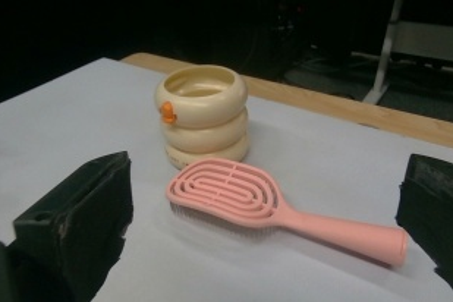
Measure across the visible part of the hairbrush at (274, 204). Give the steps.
Real size ≈ 21.7 cm
Edge pixels: (179, 173), (405, 248)
Size in the image = √((405 − 179)² + (248 − 173)²) = 238 px
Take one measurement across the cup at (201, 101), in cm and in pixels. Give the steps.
Real size ≈ 11.1 cm
Edge pixels: (197, 65), (209, 156)
Size in the image = √((209 − 197)² + (156 − 65)²) = 92 px
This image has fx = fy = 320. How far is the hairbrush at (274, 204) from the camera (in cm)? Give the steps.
Depth = focal length × real size ÷ size in the image = 320 × 21.7 ÷ 238 = 29.2 cm
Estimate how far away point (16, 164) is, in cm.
40.8
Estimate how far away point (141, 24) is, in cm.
109.5
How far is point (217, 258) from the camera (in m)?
0.285
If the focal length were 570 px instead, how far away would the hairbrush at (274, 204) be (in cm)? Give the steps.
Depth = focal length × real size ÷ size in the image = 570 × 21.7 ÷ 238 = 52.0 cm
